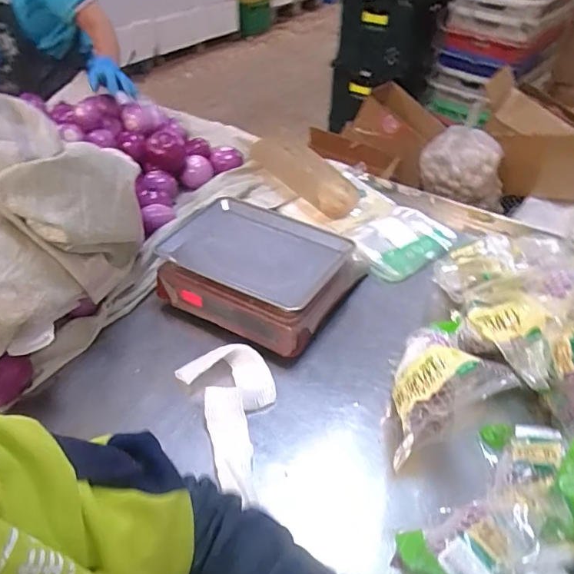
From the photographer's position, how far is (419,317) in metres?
0.99

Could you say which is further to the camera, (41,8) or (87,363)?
(41,8)

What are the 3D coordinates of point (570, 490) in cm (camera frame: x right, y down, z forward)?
(35.4, 25.4, 55.5)

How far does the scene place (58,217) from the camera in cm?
74.9

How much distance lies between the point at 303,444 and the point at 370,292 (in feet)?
1.39

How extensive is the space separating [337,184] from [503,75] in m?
1.64

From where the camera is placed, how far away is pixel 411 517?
637mm

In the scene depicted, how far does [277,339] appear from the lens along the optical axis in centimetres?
85.1

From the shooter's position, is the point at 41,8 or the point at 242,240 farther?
the point at 41,8

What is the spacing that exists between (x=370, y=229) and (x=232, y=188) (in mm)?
390

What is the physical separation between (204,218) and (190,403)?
43.2cm

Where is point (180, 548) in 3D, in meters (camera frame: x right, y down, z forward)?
(-0.069, 0.168, 0.283)

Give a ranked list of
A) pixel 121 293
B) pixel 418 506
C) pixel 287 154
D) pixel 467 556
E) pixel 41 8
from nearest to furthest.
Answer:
1. pixel 467 556
2. pixel 418 506
3. pixel 121 293
4. pixel 287 154
5. pixel 41 8

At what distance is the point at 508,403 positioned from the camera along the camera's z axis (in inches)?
32.95

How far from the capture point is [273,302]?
0.85 m

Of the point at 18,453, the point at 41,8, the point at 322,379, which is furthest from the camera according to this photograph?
the point at 41,8

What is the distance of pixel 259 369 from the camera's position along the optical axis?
2.674ft

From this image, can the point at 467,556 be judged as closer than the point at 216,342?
Yes

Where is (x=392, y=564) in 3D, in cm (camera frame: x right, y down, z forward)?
(14.3, 37.5, 59.1)

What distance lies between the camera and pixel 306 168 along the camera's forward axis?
1.39 m

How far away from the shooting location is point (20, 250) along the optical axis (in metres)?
0.75

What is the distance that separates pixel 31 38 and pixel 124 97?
1.697 ft

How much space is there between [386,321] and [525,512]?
492mm
